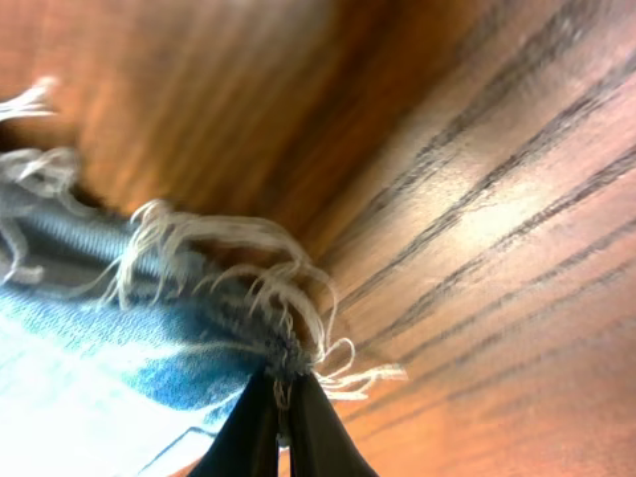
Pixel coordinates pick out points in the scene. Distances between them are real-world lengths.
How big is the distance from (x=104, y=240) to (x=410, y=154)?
0.194ft

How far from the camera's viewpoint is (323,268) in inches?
3.30

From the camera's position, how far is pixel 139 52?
0.196 ft

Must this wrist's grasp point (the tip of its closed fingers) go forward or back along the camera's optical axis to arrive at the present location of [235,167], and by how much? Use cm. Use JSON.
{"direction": "back", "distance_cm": 2.4}

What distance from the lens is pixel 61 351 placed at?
97 mm

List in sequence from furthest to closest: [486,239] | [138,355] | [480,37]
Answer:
[138,355]
[486,239]
[480,37]

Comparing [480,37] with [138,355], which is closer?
[480,37]

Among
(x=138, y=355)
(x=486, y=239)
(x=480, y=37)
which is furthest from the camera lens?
(x=138, y=355)

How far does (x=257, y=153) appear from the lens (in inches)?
2.70

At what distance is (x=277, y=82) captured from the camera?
0.061m

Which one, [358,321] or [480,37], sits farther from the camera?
[358,321]

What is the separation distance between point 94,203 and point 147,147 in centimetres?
1.9

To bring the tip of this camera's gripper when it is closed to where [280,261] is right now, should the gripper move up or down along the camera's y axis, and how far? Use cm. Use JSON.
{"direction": "up", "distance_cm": 3.0}

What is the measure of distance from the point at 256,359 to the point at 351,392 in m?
0.030

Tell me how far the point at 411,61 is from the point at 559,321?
0.060m

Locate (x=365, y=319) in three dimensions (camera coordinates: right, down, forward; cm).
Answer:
(1.0, 1.7, 9.3)

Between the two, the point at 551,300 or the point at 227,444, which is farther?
the point at 551,300

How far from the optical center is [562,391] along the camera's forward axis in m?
0.102

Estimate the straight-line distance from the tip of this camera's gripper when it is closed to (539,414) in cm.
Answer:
6.4

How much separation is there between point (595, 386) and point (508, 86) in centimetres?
7.5

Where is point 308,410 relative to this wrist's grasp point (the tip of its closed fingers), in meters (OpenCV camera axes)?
(0.006, -0.006, -0.023)

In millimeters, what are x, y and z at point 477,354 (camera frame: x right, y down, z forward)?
(34, 25, 96)

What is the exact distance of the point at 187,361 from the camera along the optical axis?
3.88 inches

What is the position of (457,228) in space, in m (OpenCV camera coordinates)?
(0.023, -0.002, 0.075)

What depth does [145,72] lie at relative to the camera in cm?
6.1

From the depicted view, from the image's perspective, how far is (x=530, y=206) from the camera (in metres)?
0.071

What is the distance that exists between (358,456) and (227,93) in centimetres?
5.5
